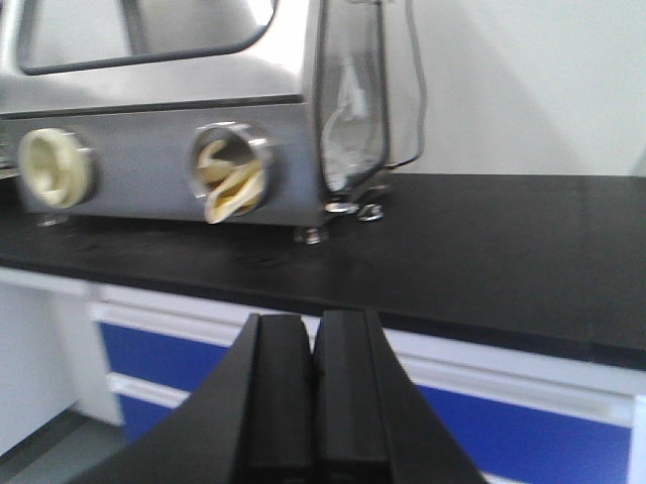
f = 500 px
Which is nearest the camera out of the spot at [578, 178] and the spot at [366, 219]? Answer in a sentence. The spot at [578, 178] and the spot at [366, 219] differ in depth, and the closer of them is the spot at [366, 219].
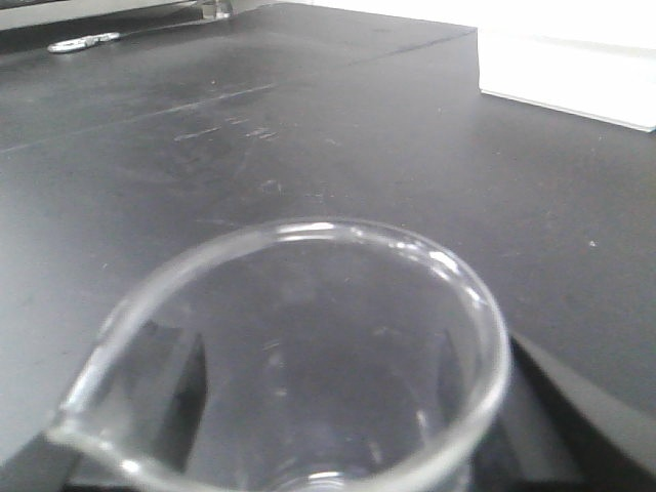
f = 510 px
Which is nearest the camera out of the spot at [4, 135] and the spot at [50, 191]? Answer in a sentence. The spot at [4, 135] and the spot at [50, 191] differ in depth, and the closer of them is the spot at [50, 191].
